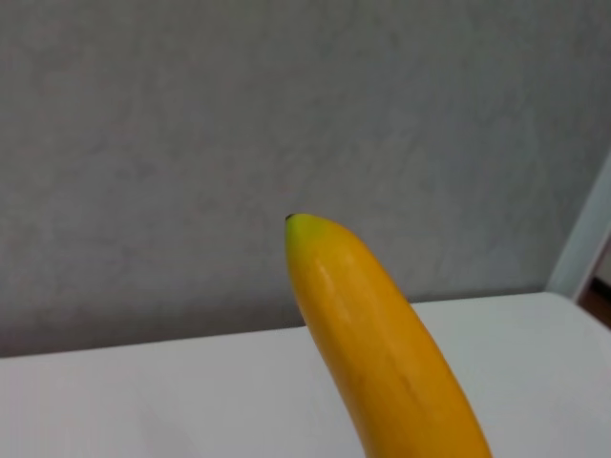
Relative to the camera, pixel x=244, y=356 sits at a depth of 583 mm.
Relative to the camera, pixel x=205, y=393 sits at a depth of 528 mm.
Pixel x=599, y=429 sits 573 mm from the camera.
